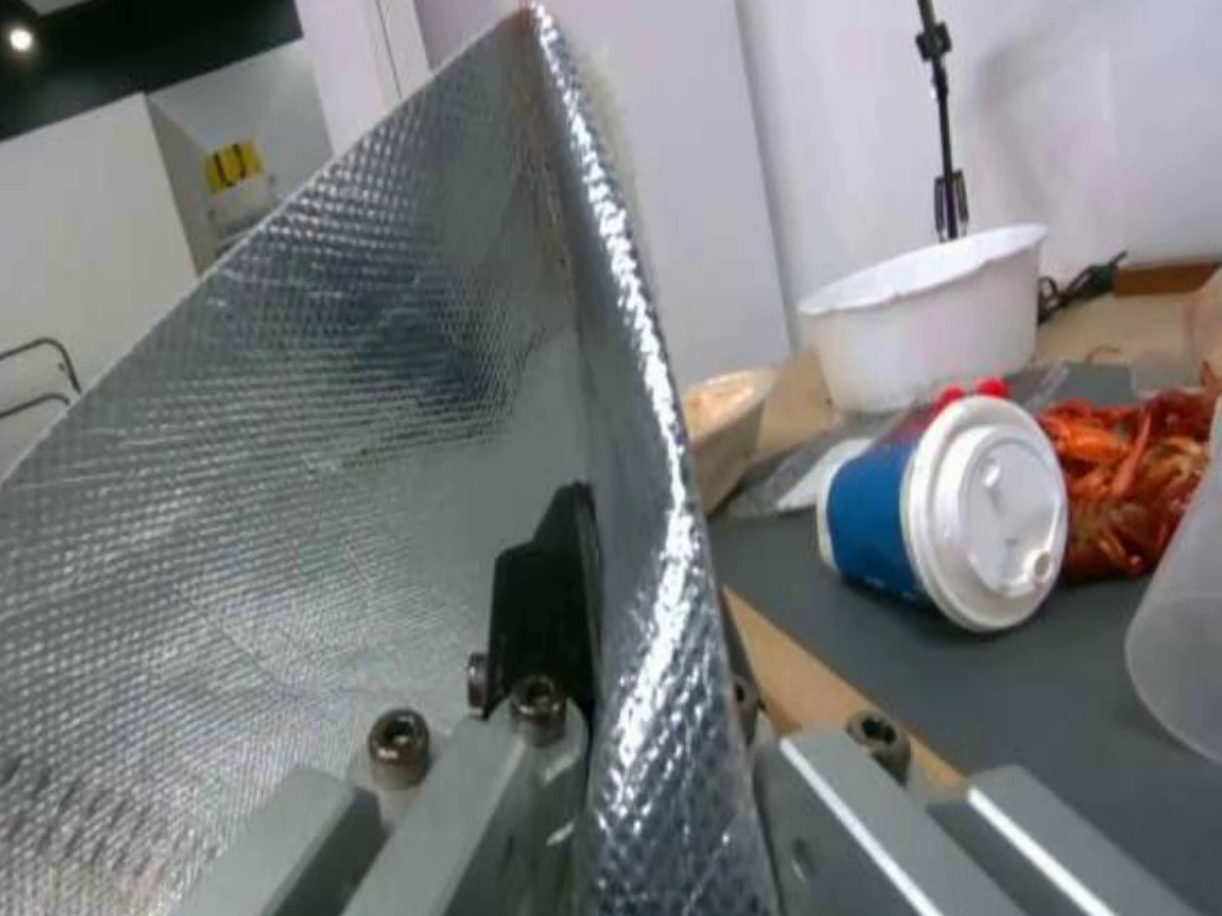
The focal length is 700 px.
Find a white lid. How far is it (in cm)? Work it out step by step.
Pixel: (984, 507)
Edges: (903, 513), (1066, 513)
Size in the image = 1066 − 903 = 163 px
Physical size ≈ 8.0 cm
Depth = focal length × physical size ÷ size in the image = 700 × 8.0 ÷ 163 = 34.4 cm
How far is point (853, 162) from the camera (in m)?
1.151
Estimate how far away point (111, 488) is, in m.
0.150
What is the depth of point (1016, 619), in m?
0.340
